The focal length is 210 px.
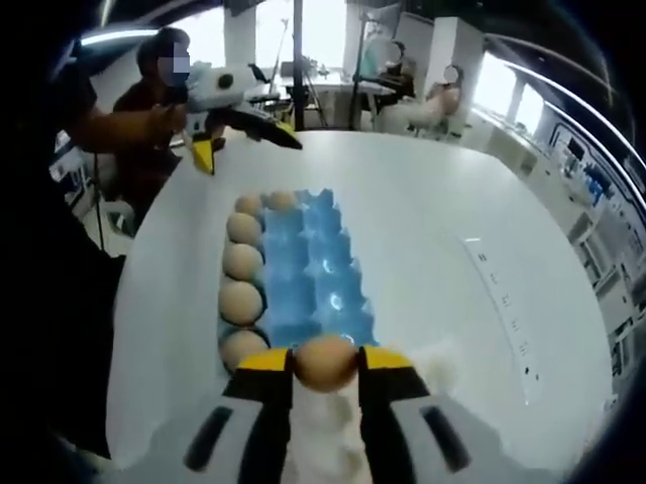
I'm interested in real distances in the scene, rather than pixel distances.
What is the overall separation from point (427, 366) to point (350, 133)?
0.602 m

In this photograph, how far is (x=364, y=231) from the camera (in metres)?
0.297

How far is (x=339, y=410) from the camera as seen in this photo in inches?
5.07

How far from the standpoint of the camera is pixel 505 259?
281 mm

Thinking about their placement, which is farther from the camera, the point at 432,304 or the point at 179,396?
the point at 432,304

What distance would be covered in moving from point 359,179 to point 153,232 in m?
0.392

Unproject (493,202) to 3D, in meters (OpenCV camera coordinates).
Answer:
(0.415, -0.113, 0.397)

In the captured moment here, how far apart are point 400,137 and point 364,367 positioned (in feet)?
2.208

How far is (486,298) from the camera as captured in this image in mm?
232

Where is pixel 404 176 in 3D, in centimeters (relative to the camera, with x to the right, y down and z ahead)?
(16.6, -15.0, 41.0)

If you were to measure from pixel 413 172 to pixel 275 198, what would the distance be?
1.061 feet

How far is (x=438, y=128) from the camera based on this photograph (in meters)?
1.658

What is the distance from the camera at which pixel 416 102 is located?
163.4 centimetres

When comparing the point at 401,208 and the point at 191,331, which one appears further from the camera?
the point at 401,208

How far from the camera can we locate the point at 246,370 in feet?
0.252

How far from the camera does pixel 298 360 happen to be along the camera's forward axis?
105 mm

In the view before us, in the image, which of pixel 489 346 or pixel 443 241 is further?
pixel 443 241
